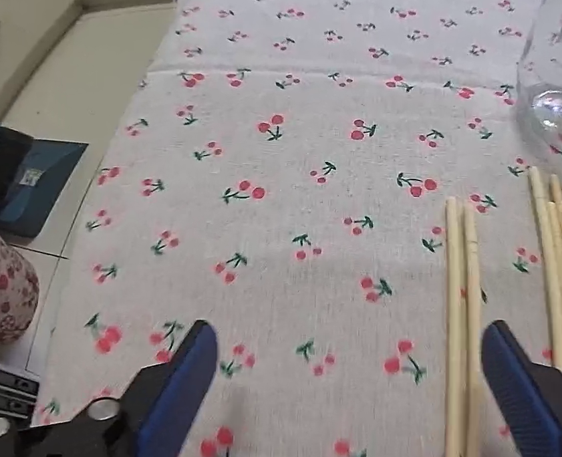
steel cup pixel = no steel cup in view
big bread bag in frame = no
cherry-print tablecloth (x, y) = 317,105
